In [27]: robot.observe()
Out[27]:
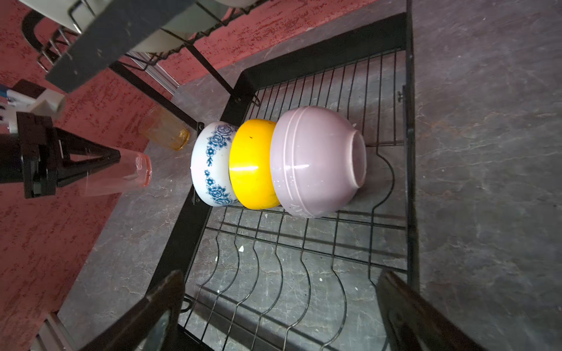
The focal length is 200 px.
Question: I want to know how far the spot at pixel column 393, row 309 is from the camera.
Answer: 7.8 cm.

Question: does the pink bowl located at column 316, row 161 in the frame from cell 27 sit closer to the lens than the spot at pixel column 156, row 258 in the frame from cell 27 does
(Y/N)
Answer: Y.

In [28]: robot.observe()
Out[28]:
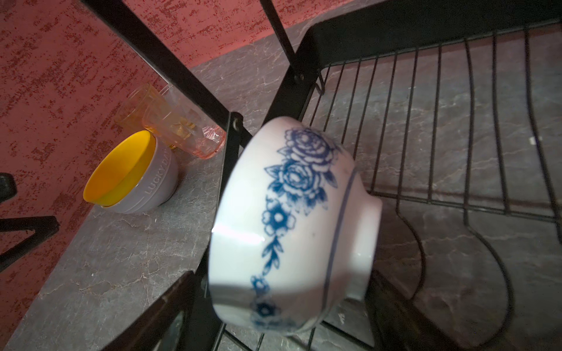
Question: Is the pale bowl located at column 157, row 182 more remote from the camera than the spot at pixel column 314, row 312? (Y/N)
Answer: Y.

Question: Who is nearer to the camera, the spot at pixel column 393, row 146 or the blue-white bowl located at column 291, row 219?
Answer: The blue-white bowl located at column 291, row 219.

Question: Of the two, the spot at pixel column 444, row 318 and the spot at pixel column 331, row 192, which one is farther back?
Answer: The spot at pixel column 444, row 318.

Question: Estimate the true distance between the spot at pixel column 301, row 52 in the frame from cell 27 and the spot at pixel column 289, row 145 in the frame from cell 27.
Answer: 22.0 cm.

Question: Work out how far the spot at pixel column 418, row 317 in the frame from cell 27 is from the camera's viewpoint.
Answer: 6.6 cm.

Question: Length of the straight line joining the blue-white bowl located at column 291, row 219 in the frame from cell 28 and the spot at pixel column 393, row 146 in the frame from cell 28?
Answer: 15.2 cm.

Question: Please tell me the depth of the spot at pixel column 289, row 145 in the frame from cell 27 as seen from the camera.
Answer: 17.3 cm.

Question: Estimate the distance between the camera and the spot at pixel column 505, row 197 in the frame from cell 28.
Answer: 12.5 cm.

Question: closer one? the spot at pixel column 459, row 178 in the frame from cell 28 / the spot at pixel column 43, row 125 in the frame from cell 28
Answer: The spot at pixel column 459, row 178 in the frame from cell 28.

